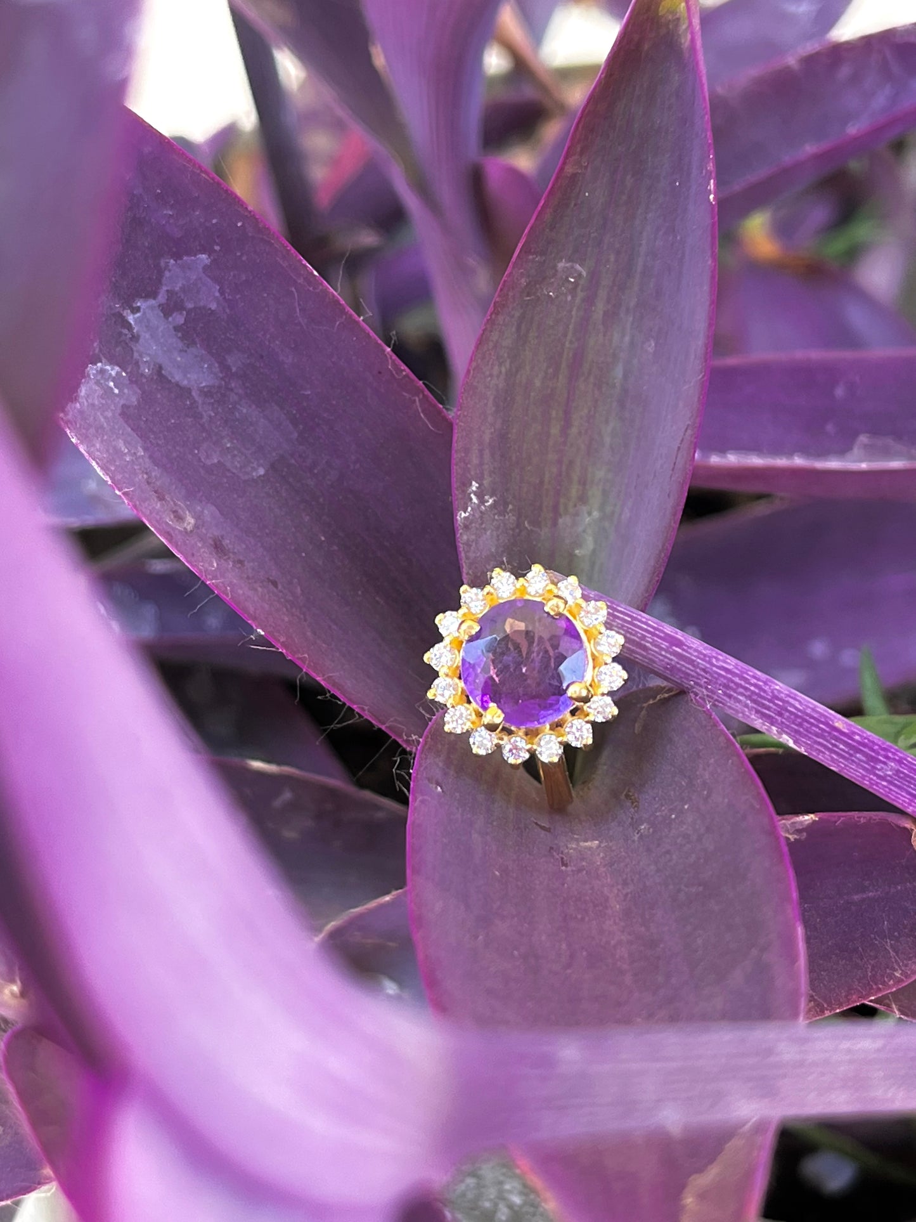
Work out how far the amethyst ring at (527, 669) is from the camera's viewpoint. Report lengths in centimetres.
~10.6 centimetres
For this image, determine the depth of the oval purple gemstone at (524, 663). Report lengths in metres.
~0.106 metres
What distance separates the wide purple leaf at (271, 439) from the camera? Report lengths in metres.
~0.108 metres
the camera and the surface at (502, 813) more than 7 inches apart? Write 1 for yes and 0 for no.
0
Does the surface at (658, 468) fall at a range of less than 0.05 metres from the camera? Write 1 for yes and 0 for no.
0
